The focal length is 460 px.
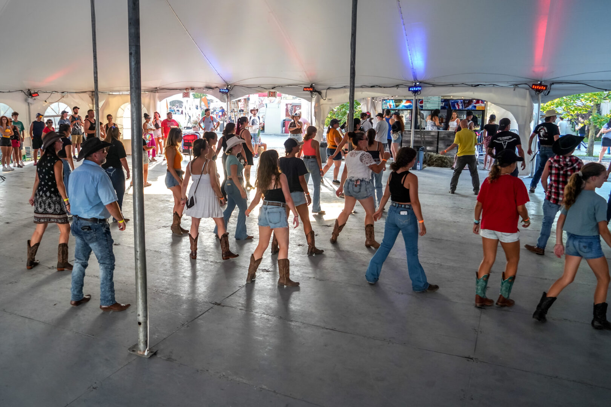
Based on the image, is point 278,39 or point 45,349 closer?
point 45,349

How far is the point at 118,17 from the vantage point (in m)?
11.5

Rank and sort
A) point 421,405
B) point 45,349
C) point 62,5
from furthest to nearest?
1. point 62,5
2. point 45,349
3. point 421,405

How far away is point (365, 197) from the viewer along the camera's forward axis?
607 centimetres

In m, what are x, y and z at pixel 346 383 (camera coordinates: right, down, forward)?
(0.27, 1.19, 3.07)

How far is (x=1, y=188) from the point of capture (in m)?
10.6

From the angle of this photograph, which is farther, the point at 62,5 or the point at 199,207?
the point at 62,5

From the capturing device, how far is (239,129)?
998cm

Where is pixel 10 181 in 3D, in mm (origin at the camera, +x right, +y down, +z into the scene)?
(-7339, -549, 11555)

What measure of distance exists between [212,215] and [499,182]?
3.16m

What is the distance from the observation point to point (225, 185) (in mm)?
6277

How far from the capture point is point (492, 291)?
4.68 metres

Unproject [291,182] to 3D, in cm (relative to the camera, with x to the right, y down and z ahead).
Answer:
(-17, -25, 545)

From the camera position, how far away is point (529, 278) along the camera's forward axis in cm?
507

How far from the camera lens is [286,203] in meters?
4.62

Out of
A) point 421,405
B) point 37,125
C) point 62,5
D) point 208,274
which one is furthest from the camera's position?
point 37,125

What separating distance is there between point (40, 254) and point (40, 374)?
309 centimetres

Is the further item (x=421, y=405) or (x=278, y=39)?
(x=278, y=39)

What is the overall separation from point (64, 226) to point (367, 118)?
33.1 feet

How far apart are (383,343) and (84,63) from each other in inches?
566

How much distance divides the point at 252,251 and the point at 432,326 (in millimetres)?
2724

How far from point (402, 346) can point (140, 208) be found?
86.2 inches

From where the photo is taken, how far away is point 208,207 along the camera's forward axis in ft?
17.9
